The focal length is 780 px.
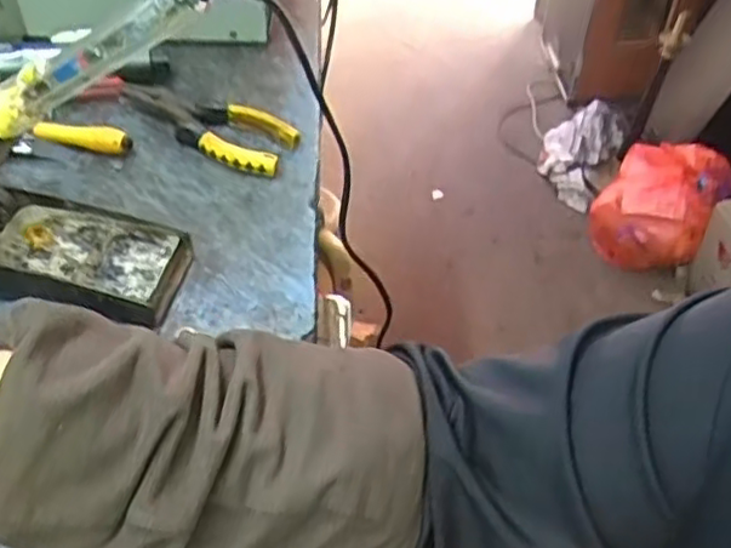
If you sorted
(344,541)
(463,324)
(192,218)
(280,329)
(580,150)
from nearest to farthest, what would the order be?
(344,541)
(280,329)
(192,218)
(463,324)
(580,150)

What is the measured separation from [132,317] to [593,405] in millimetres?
279

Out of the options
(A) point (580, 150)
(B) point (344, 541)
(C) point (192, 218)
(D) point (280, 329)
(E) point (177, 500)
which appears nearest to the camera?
(E) point (177, 500)

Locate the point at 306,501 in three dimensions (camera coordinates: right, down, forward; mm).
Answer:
(-25, 96, 330)

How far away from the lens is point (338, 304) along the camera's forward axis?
0.53 m

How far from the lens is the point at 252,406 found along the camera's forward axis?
0.34 m

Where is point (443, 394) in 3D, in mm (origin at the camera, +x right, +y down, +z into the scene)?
(38, 60, 387)

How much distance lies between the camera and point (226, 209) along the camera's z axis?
21.98 inches

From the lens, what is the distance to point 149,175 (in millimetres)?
579

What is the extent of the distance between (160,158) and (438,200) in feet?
4.52

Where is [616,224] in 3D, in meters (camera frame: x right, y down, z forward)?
(0.546, -0.107, 1.709)

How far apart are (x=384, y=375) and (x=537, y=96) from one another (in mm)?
2269

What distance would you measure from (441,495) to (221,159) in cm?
32.9

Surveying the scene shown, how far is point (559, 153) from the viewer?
2.11 meters

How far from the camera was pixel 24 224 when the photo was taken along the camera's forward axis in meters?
0.52

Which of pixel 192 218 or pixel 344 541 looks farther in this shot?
pixel 192 218

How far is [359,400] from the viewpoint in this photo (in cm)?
36.2

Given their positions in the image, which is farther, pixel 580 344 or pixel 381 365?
pixel 381 365

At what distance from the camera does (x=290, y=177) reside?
58.4cm

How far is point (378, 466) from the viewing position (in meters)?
0.34

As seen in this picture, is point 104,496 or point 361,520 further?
point 361,520

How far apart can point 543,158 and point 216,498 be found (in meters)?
1.92

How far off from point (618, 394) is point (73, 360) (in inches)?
8.56
